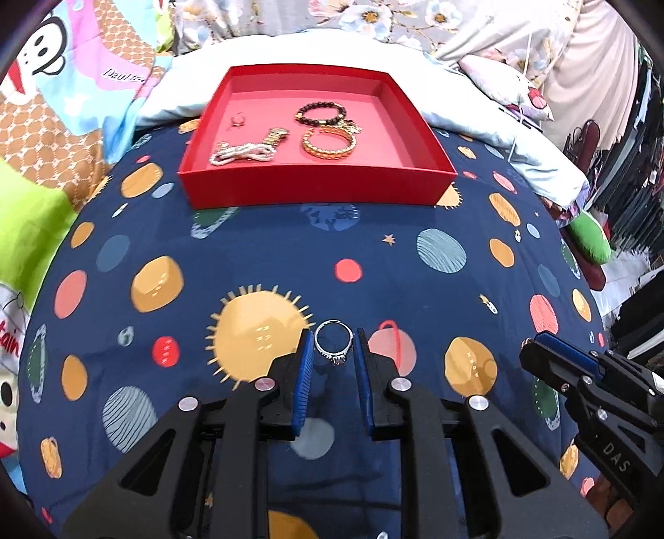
the spot at <295, 409> camera depth ... 7.3 centimetres
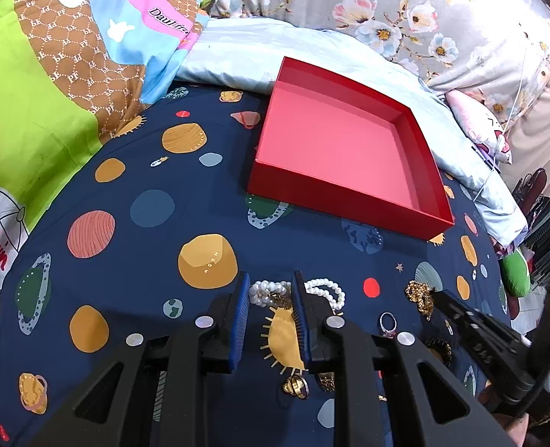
the spot at <323, 348> camera depth ... 7.0 centimetres
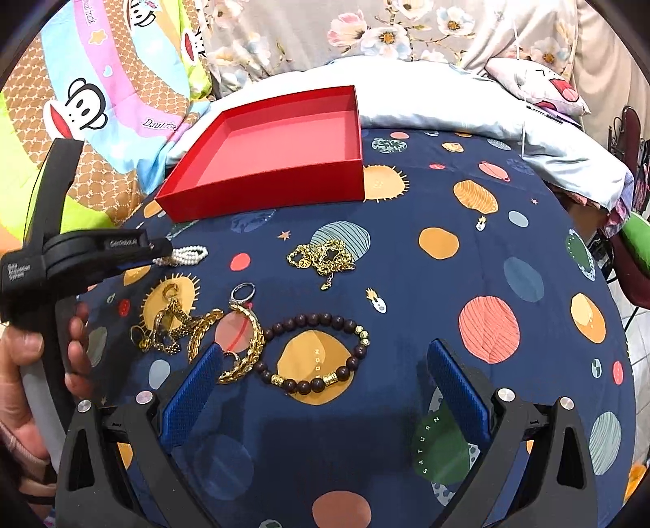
the spot at <498, 312> camera depth ... 14.0 centimetres
